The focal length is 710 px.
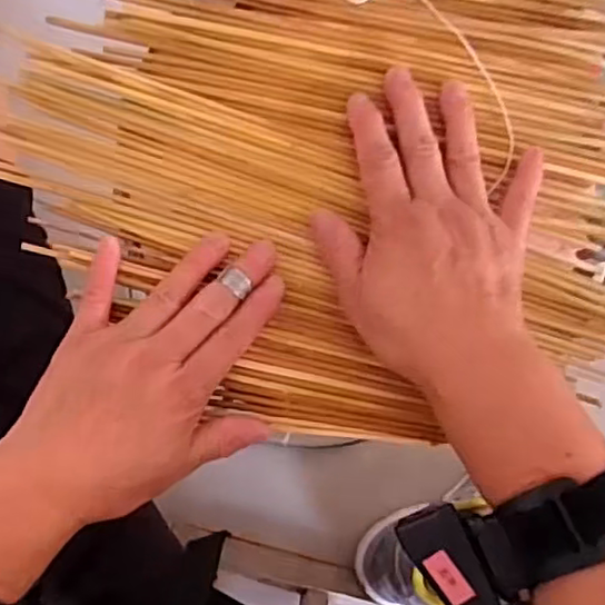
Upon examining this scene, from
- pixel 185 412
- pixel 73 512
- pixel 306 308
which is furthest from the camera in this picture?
pixel 306 308

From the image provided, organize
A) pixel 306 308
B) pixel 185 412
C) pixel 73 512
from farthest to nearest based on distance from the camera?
pixel 306 308 > pixel 185 412 > pixel 73 512

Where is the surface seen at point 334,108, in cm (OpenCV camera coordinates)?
(1.4, -10.3, 40.7)

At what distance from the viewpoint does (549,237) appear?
1.366 ft

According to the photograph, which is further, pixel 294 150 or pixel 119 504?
pixel 294 150

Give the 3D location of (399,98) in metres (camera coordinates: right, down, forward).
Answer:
(0.049, -0.106, 0.400)

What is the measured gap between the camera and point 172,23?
1.307 ft

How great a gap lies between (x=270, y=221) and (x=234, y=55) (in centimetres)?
9.3

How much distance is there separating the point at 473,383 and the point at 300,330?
0.334ft

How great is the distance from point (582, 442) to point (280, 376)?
152 mm

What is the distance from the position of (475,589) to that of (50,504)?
197 millimetres

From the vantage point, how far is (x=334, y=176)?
0.401 metres

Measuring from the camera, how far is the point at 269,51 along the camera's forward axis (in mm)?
406

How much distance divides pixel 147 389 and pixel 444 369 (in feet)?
0.467

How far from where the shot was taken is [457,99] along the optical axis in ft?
1.321

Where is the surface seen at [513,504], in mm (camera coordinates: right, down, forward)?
(90, 89, 313)

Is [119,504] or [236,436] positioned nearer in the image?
[119,504]

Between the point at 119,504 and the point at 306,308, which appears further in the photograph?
the point at 306,308

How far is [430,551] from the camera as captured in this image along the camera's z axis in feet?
1.078

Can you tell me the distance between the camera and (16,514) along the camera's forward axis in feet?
0.981

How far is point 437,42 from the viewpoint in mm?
409

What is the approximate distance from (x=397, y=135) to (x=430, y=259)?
3.07 inches

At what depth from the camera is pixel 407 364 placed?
0.351 m
